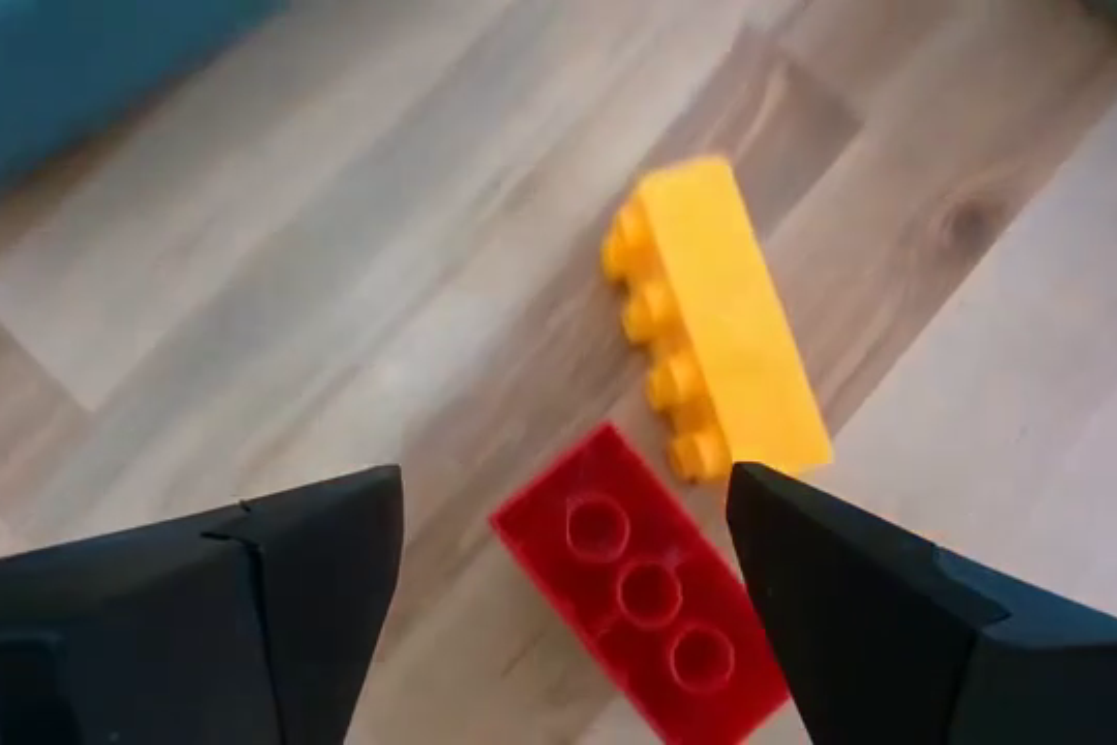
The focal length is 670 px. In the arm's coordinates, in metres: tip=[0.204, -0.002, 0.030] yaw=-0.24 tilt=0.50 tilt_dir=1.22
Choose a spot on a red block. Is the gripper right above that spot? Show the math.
Red block: pixel (617, 557)
Spot straight below the gripper: (546, 491)
Offset right in the image: about 0.014 m
Offset up in the image: about -0.014 m
Image right, in the arm's axes = (cos(yaw), sin(yaw)) = (cos(-0.24), sin(-0.24)) = (0.971, -0.238)
Image up, in the arm's axes = (-sin(yaw), cos(yaw)) = (0.238, 0.971)
Move = offset right * image right + offset up * image up = 0.014 * (0.971, -0.238) + (-0.014) * (0.238, 0.971) = (0.010, -0.017) m
New position = tip + move = (0.204, -0.002) + (0.010, -0.017) = (0.214, -0.019) m
Distance to move = sqrt(0.010^2 + (-0.017)^2) = 0.01972 m
Lined up (within 0.02 m)? 0.01972 < 0.02, so yes
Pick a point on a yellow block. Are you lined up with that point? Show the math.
Yellow block: pixel (729, 381)
Spot straight below the gripper: (546, 491)
Offset right in the image: about 0.036 m
Offset up in the image: about 0.021 m
Image right, in the arm's axes = (cos(yaw), sin(yaw)) = (cos(-0.24), sin(-0.24)) = (0.971, -0.238)
Image up, in the arm's axes = (-sin(yaw), cos(yaw)) = (0.238, 0.971)
Move = offset right * image right + offset up * image up = 0.036 * (0.971, -0.238) + 0.021 * (0.238, 0.971) = (0.040, 0.012) m
New position = tip + move = (0.204, -0.002) + (0.040, 0.012) = (0.244, 0.010) m
Distance to move = sqrt(0.040^2 + 0.012^2) = 0.042 m
Lined up (within 0.02 m)? 0.042 >= 0.02, so no
